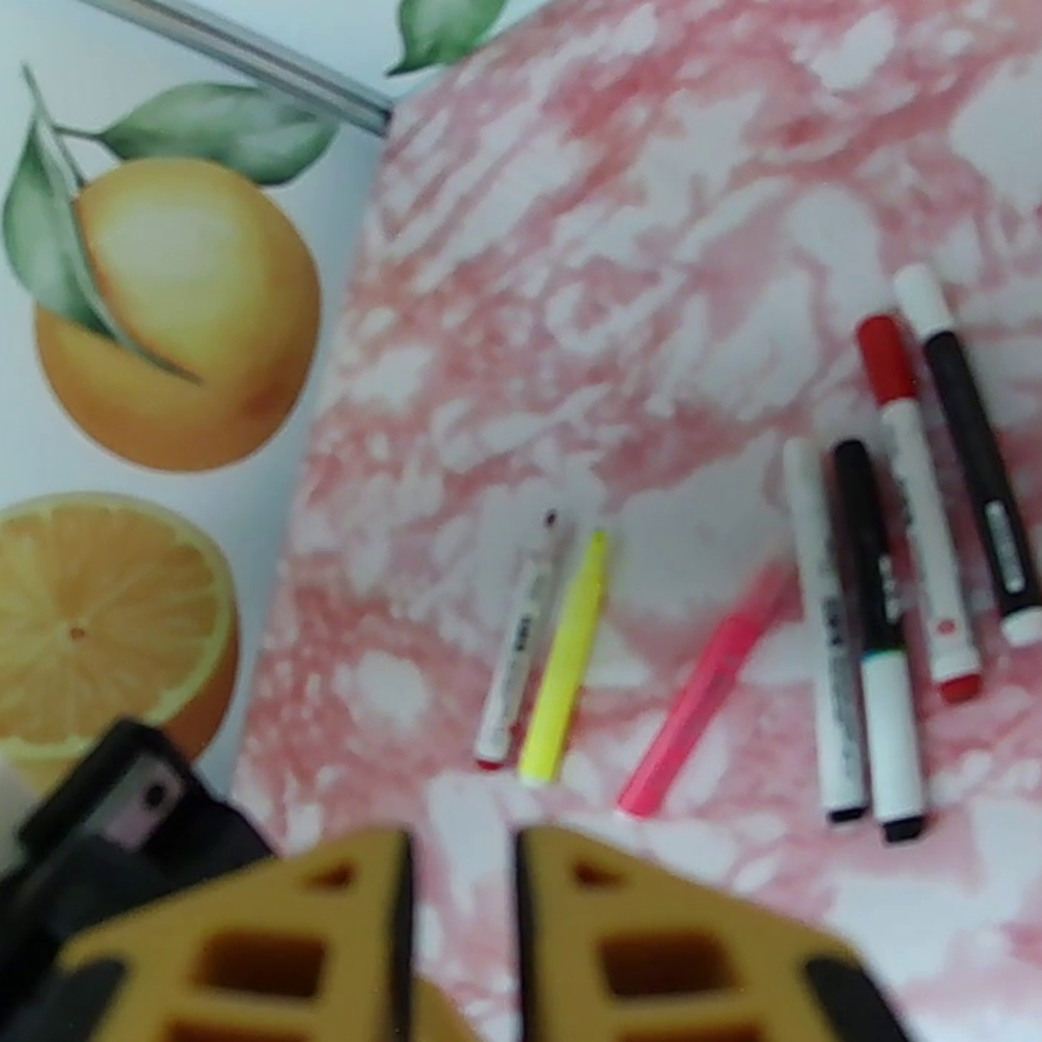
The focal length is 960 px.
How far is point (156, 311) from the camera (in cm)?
78.7
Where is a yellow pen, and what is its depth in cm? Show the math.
Pixel: (543, 747)
Edge pixels: (533, 783), (602, 531)
Size in the image = √((602 − 533)² + (783 − 531)²) = 261 px
Real size ≈ 11.9 cm
Depth = focal length × real size ÷ size in the image = 960 × 11.9 ÷ 261 = 43.8 cm
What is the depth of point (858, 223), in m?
0.36
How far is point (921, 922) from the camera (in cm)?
24.3
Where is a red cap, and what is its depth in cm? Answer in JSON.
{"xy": [878, 336], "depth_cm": 32.5}
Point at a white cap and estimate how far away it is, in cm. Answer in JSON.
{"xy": [917, 286], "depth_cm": 31.7}
